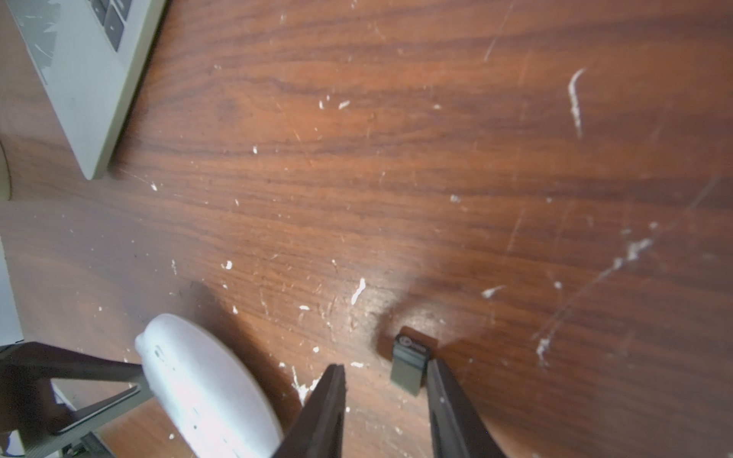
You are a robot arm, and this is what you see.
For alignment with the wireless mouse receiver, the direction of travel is right.
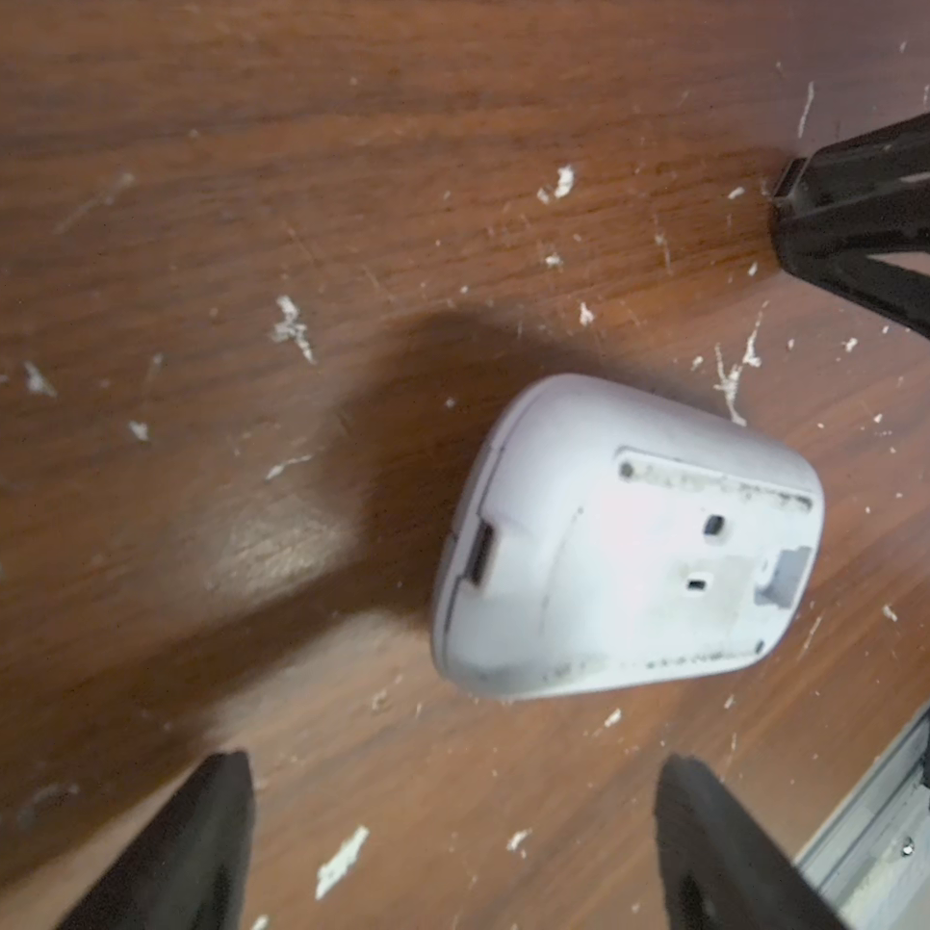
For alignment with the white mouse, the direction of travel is right.
